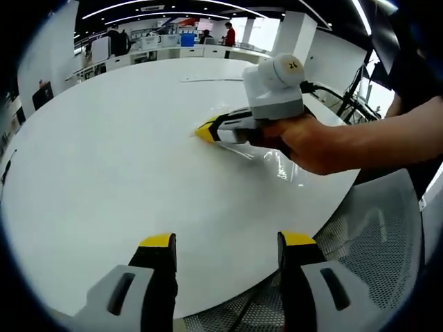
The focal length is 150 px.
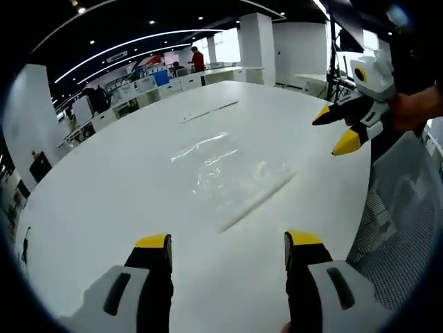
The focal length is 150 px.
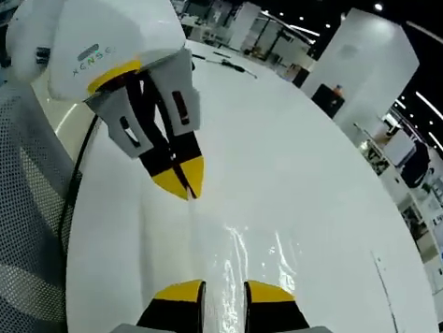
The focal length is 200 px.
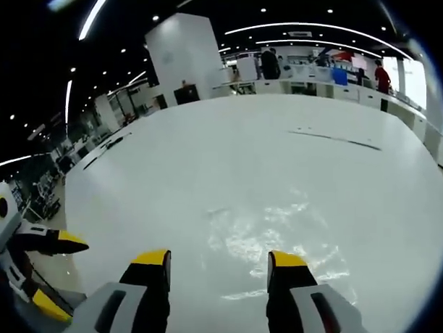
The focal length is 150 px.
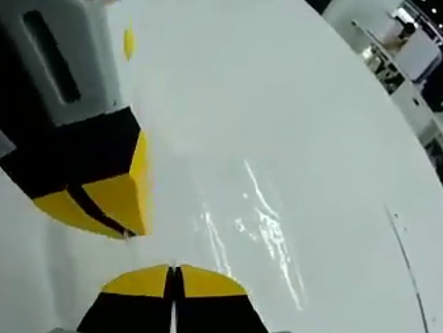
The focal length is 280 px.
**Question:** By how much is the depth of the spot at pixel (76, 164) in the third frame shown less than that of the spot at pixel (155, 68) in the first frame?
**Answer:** 0.351 meters

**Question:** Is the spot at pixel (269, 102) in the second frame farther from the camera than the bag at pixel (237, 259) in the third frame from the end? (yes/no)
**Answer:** yes

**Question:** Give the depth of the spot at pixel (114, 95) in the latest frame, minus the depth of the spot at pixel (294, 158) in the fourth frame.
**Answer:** -0.228 meters

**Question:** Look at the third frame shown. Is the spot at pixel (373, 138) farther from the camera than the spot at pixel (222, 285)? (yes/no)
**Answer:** yes

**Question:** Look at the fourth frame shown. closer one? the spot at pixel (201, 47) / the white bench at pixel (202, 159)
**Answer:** the white bench at pixel (202, 159)

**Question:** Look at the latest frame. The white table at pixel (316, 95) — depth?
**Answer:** about 0.519 meters

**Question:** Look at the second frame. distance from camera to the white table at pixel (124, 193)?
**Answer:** about 0.264 meters

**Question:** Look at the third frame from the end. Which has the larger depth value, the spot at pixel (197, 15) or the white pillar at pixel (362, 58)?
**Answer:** the spot at pixel (197, 15)

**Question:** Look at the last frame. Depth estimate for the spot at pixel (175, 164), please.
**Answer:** about 0.260 meters

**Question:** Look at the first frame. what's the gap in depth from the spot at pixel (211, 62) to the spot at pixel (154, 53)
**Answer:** about 2.180 meters

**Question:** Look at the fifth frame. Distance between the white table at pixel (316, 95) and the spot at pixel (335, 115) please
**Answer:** about 0.054 meters

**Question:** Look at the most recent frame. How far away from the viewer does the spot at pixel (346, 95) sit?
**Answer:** about 0.623 meters

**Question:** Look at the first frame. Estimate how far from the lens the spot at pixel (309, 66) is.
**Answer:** about 3.378 meters

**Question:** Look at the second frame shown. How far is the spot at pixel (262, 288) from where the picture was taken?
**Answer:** about 0.128 meters

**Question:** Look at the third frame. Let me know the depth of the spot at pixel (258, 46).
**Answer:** about 4.637 meters

